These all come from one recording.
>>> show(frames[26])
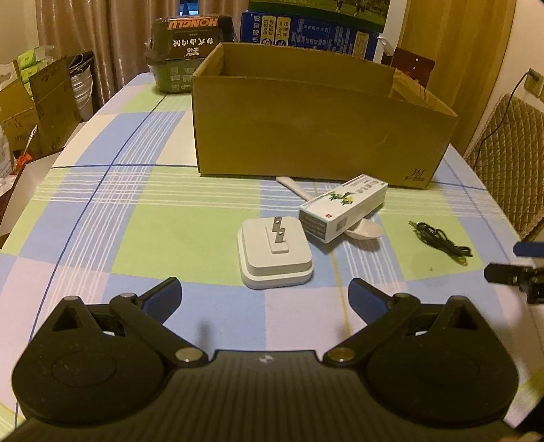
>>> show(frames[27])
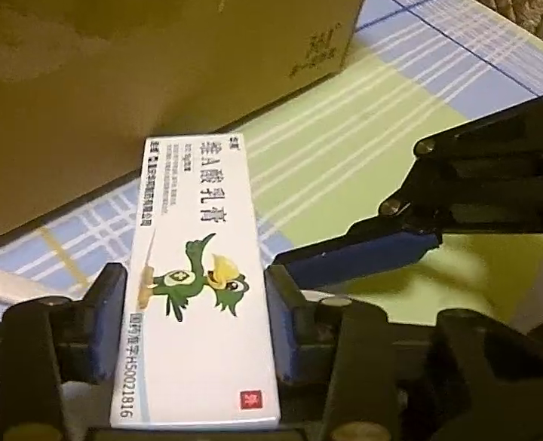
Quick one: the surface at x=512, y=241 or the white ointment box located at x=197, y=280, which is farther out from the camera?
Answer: surface at x=512, y=241
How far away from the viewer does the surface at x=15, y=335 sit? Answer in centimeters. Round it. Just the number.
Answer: 9
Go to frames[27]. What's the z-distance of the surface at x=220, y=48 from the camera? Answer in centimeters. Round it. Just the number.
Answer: 21
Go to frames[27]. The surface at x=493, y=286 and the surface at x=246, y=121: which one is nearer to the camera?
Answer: surface at x=493, y=286
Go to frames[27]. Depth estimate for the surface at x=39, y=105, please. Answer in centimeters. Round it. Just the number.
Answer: 16
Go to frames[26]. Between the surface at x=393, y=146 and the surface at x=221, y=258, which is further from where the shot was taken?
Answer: surface at x=393, y=146
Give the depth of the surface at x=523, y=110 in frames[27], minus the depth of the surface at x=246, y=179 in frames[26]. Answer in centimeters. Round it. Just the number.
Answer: -14
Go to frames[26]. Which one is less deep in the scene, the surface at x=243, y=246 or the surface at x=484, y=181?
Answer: surface at x=243, y=246
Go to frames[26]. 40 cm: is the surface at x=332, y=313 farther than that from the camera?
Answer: no
